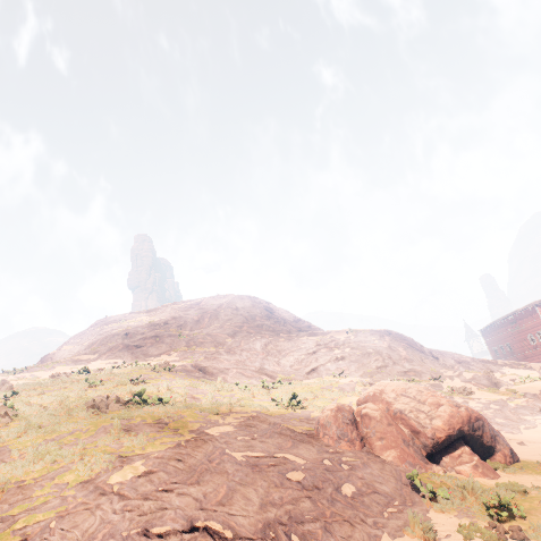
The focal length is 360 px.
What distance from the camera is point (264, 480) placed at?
7189mm

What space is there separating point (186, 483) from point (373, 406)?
20.8ft

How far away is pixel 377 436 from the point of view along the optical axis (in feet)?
33.4

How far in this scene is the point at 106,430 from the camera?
859 cm

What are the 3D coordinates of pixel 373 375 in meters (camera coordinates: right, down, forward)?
(7.42, 7.84, 26.54)

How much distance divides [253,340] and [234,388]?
16.8 meters

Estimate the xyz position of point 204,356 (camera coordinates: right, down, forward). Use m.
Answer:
(-5.42, 7.23, 29.28)

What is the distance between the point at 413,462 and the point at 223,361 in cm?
2090

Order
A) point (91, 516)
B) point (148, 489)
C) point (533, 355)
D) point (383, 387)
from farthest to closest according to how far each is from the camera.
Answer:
point (533, 355), point (383, 387), point (148, 489), point (91, 516)

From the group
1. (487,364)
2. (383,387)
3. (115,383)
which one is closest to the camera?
(383,387)

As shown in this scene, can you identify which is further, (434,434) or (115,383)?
(115,383)

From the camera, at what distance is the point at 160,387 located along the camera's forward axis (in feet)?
46.7

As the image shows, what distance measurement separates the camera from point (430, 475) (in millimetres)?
8930

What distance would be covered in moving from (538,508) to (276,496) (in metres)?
5.39

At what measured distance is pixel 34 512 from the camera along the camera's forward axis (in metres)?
5.56

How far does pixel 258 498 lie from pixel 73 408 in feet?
23.6

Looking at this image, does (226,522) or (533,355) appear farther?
(533,355)

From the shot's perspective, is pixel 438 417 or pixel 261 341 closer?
pixel 438 417

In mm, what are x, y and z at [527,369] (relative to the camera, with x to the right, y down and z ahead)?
(28660, 11317, 41620)

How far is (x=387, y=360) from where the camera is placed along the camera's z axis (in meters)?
29.8

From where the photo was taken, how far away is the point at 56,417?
983cm

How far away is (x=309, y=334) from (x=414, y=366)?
48.2 feet

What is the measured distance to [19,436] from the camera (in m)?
8.55
